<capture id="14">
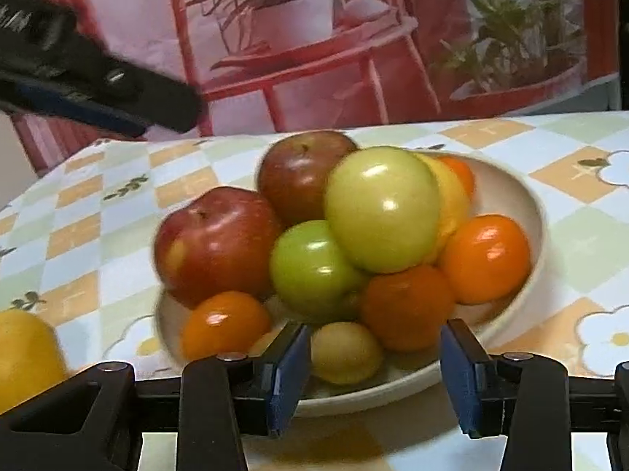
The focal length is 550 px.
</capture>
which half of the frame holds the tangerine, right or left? right
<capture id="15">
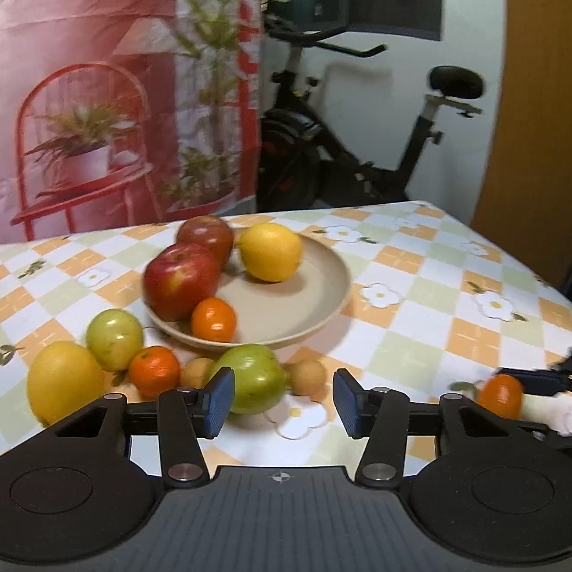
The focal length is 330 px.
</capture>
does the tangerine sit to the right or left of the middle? left
